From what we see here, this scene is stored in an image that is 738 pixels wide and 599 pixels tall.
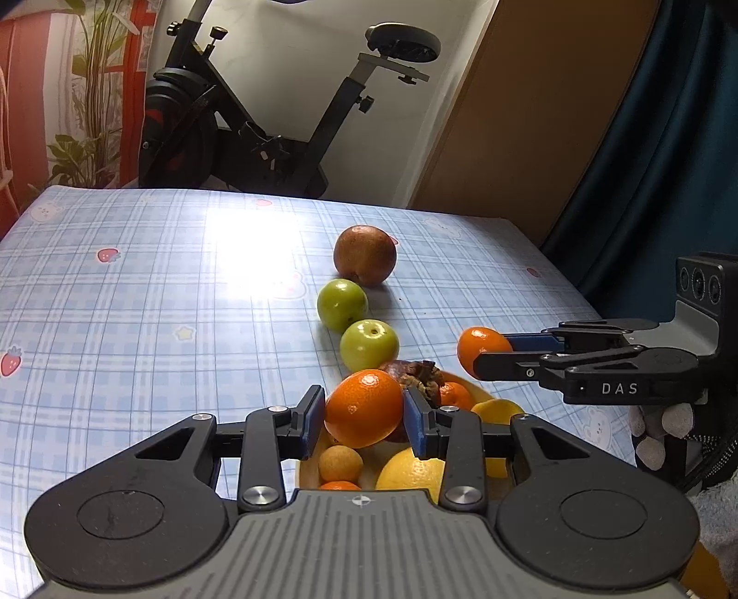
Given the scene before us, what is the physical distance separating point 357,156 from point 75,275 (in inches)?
43.70

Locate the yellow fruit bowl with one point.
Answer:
(480, 392)

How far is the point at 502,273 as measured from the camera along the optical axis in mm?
513

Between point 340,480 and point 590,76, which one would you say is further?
point 590,76

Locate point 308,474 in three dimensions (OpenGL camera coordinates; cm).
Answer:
(-3.5, -9.5, -18.7)

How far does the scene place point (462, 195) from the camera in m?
0.688

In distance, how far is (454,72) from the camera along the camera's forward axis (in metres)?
0.743

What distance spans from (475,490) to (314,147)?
1052mm

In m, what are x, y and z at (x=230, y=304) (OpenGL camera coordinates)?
(-0.128, 0.009, -0.305)

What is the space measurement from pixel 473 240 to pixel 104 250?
54.4 cm

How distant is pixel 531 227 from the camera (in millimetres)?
714

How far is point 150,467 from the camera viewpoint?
0.202ft

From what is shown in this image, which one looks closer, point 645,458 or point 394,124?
point 645,458

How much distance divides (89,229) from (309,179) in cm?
80.6

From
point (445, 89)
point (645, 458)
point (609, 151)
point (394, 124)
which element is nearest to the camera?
point (645, 458)

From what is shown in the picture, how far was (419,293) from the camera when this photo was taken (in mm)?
406

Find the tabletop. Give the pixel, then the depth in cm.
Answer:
(139, 300), 26.9 cm

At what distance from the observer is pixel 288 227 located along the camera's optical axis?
1.394 feet

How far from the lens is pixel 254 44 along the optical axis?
3.103ft
